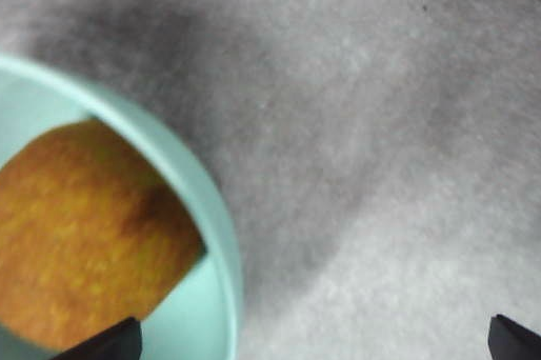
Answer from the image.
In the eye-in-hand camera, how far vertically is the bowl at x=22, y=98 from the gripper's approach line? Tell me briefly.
Go 54mm up.
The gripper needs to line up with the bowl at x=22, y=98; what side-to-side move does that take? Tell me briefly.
Probably 88mm left.
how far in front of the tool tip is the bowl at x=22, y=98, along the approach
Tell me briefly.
42mm.
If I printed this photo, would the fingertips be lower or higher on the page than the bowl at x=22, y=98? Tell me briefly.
The fingertips are lower in the photo.
